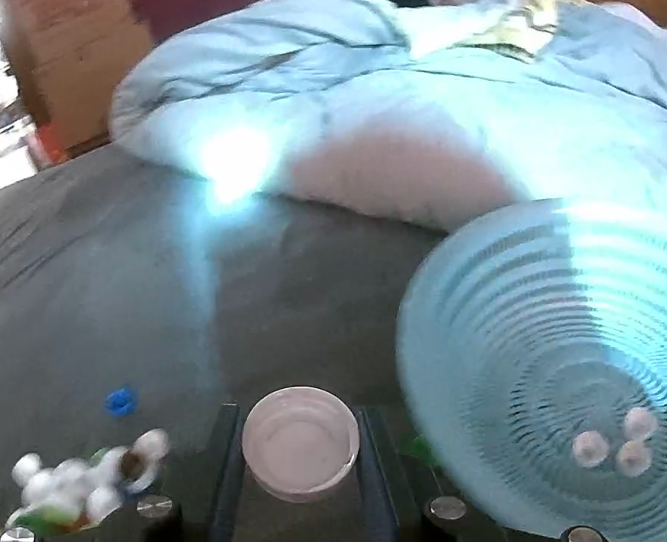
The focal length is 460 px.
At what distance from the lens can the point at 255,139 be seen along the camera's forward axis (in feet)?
2.368

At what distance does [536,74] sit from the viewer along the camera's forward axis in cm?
78.6

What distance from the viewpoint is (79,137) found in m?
1.419

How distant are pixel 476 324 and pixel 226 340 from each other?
0.261 meters

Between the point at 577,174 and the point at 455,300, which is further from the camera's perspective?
the point at 577,174

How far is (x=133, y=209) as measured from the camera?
2.520 feet

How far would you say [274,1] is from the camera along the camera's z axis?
83.1 cm

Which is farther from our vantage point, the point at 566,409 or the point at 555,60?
the point at 555,60

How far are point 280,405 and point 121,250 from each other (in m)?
0.637

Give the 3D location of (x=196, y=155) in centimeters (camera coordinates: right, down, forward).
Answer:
(-23.8, -20.6, 77.2)

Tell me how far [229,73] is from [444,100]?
0.425 meters

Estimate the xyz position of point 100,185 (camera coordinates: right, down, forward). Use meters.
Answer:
(-0.491, -0.189, 0.880)

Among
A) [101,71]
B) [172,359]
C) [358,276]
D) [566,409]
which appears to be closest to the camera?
[566,409]

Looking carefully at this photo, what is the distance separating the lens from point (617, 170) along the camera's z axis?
479 millimetres

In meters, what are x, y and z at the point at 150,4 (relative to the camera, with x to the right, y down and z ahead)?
(-0.600, -0.925, 1.297)

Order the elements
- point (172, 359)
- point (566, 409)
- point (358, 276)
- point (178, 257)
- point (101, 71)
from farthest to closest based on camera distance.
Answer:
point (101, 71) → point (178, 257) → point (358, 276) → point (172, 359) → point (566, 409)

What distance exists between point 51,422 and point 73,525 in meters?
0.163

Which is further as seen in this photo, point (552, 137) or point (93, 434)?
point (552, 137)

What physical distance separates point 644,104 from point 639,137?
0.152 metres

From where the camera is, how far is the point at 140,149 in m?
0.837

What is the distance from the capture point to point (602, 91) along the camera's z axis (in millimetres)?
706

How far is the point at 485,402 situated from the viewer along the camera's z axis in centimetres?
37.8

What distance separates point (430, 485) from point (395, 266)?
1.524ft
